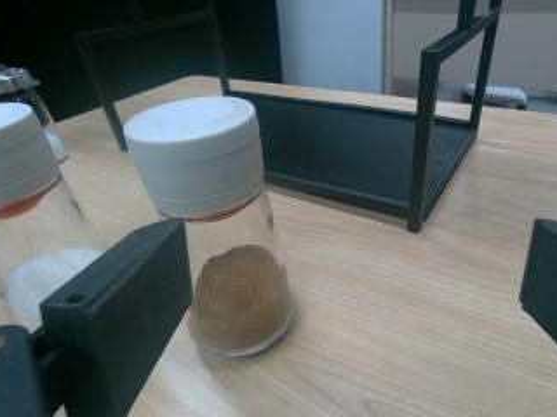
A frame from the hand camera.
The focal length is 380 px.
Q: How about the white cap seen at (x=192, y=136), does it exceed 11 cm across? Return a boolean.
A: False
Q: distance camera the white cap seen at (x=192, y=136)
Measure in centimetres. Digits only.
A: 15.8
